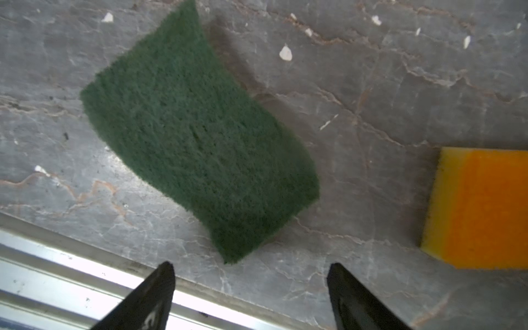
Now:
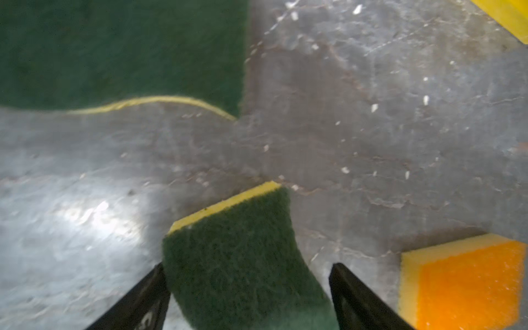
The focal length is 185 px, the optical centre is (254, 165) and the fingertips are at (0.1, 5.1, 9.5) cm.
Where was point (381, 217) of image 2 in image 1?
[418, 94]
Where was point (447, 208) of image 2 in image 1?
[522, 103]
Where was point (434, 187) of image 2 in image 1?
[507, 68]
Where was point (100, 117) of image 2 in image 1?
out of view
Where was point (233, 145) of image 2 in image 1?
out of view
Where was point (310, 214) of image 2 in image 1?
[325, 69]
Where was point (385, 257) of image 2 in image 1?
[418, 148]
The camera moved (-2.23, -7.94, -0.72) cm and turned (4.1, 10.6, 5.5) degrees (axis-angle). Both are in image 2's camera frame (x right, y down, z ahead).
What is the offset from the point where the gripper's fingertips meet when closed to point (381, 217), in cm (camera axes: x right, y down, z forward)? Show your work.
In image 1: (418, 94)
Lens distortion: small
Without the rotation = (418, 94) rotated by (-4.1, -10.6, -5.5) degrees = (356, 105)
Shift in y = 105 - 217 = -112 px
Pixels from centre = 105 - 165 = -60 px
Depth = (focal length * move down - pixels from centre * move ahead) / shift = (185 * (-7.94) - (-60) * (-0.72)) / (-112) = (-1468.9 - 43.2) / (-112) = -1512.1 / (-112) = 13.5 cm
Right of the camera ~ 9.3 cm
Down from the camera ~ 3.6 cm
From the fingertips = (right, down, depth) - fingertips = (9.3, 3.6, 13.5) - (0.1, 5.1, 9.5) = (9.2, -1.5, 4.0) cm
Would closing now pinch that exact spot? no
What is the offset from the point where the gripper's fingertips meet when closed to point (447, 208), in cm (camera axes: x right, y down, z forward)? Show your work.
In image 1: (522, 103)
Lens distortion: small
Without the rotation = (522, 103) rotated by (-4.1, -10.6, -5.5) degrees = (429, 110)
Shift in y = 110 - 208 = -98 px
Pixels from centre = 110 - 165 = -55 px
Depth = (focal length * move down - pixels from centre * move ahead) / shift = (185 * (-7.94) - (-55) * (-0.72)) / (-98) = (-1468.9 - 39.6) / (-98) = -1508.5 / (-98) = 15.4 cm
Right of the camera ~ 16.1 cm
Down from the camera ~ 3.4 cm
From the fingertips = (right, down, depth) - fingertips = (16.1, 3.4, 15.4) - (0.1, 5.1, 9.5) = (16.0, -1.7, 5.9) cm
Would closing now pinch that exact spot? no
